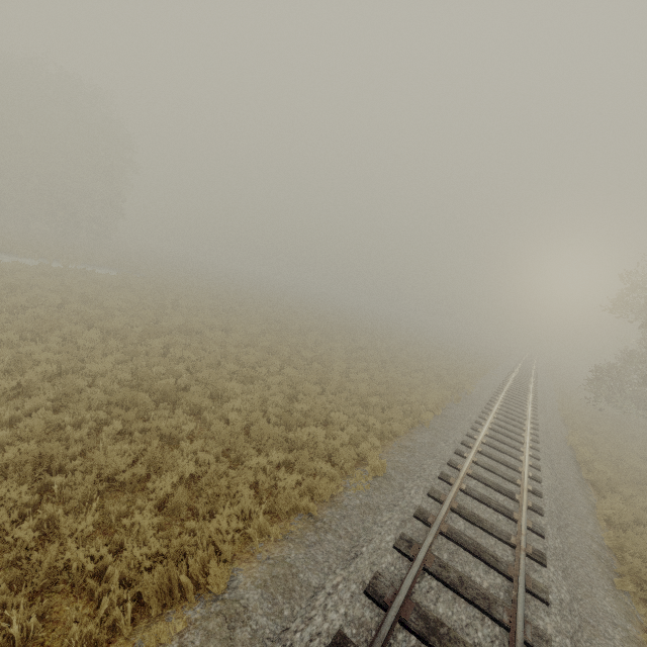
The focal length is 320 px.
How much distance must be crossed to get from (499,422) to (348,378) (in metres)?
7.54

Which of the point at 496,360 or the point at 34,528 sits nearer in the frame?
the point at 34,528

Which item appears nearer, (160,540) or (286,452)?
(160,540)

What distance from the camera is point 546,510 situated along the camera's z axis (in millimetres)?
8695

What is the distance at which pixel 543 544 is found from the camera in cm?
722

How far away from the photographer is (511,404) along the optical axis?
19016mm

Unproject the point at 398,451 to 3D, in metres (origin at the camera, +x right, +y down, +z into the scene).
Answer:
(2.35, 3.98, 10.08)

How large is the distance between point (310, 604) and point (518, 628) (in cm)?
308

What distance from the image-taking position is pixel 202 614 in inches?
166

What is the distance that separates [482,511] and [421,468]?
1787mm

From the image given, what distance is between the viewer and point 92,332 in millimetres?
12062

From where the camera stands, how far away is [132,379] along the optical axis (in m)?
10.2

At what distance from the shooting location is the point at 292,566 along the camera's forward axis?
513 centimetres

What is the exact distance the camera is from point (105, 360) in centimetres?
1032

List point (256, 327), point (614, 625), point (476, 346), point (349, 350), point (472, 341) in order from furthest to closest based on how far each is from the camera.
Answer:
point (472, 341) → point (476, 346) → point (349, 350) → point (256, 327) → point (614, 625)

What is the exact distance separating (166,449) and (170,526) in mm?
2122

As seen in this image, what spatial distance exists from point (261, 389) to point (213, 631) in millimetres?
7763

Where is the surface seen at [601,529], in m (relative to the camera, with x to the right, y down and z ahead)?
(7.88, 5.84, 9.19)

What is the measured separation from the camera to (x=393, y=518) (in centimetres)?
671

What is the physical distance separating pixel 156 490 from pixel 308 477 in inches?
143

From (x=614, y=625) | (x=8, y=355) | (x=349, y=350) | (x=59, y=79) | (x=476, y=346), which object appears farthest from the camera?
(x=476, y=346)

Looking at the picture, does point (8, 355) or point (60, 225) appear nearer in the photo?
point (8, 355)

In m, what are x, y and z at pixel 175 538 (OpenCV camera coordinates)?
(-2.54, 3.69, 5.55)
